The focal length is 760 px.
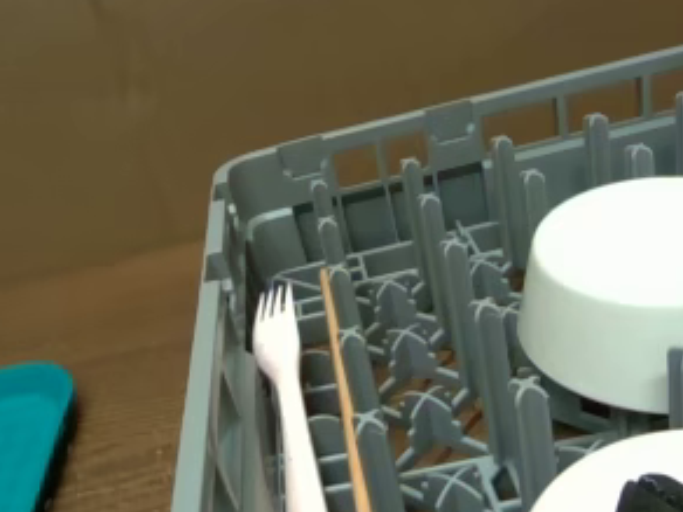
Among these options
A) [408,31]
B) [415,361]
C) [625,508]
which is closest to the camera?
[625,508]

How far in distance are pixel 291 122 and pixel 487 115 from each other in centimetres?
17.7

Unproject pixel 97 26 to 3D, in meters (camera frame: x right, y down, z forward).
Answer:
(-0.186, -0.175, 0.556)

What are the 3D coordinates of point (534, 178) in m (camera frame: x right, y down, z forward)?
(0.111, -0.046, 0.458)

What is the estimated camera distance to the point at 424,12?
22.24 inches

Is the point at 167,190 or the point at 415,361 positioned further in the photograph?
the point at 167,190

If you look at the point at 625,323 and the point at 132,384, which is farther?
the point at 132,384

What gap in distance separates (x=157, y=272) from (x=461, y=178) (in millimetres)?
256

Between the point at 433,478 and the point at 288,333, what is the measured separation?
92 mm

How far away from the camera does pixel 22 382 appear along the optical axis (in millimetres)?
471

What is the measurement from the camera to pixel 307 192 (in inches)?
19.46

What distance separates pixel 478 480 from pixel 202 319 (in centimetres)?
13.3

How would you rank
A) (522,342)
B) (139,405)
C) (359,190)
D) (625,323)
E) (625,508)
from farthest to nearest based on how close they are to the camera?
(359,190), (139,405), (522,342), (625,323), (625,508)

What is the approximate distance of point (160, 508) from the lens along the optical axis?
0.366 m

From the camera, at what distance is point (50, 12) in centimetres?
54.8

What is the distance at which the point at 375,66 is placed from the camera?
581 millimetres

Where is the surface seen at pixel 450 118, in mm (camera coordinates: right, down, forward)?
(67, -86, 482)

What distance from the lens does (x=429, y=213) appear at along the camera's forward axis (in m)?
0.393

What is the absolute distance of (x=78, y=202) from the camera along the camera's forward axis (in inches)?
24.42

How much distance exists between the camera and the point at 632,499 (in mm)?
96

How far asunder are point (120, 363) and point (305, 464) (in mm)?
206

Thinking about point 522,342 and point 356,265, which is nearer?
point 522,342

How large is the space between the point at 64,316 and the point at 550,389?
38.2 centimetres
